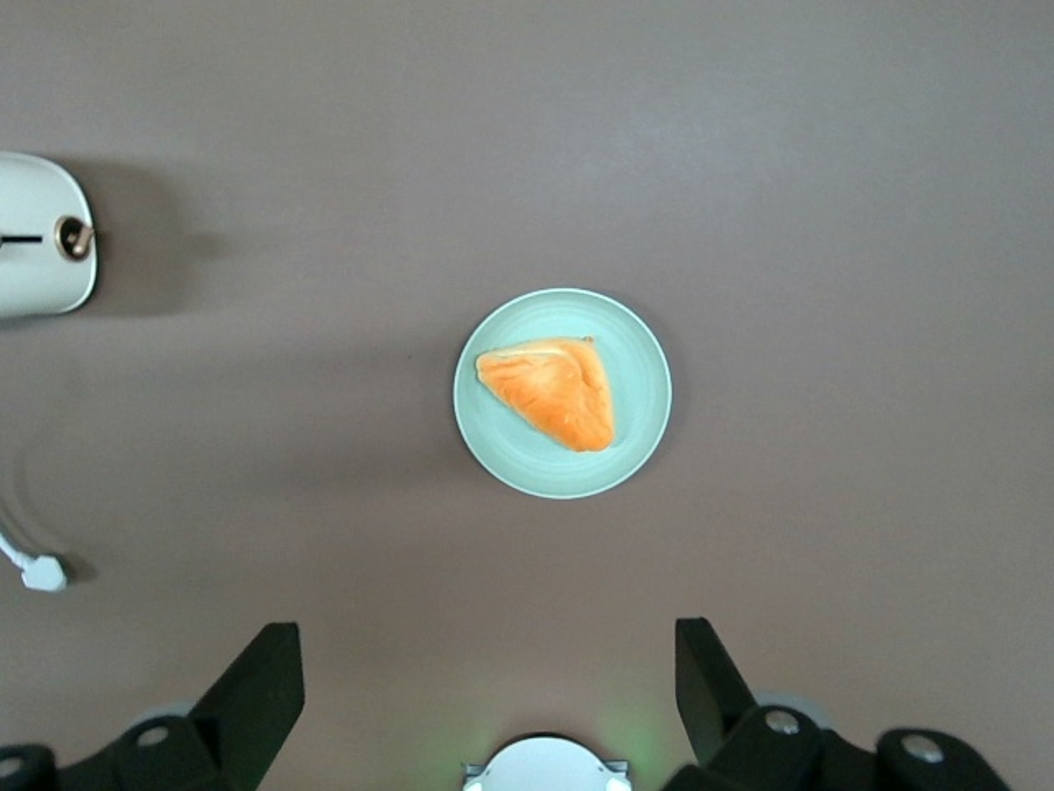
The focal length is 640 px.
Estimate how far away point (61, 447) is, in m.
0.636
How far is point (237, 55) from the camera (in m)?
0.543
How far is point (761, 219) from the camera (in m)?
0.566
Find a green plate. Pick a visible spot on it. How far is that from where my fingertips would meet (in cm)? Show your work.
Where the fingertips would meet: at (494, 615), depth ≈ 15.5 cm
Green plate: at (634, 388), depth ≈ 59.6 cm
Forward = object depth - fingertip depth = 59.6 - 15.5 = 44.1 cm
Right of the fingertips ≈ 10.4 cm
Down from the fingertips ≈ -6.1 cm
Distance = √(forward² + right² + down²) = √(44.1² + 10.4² + (-6.1)²) = 45.7 cm
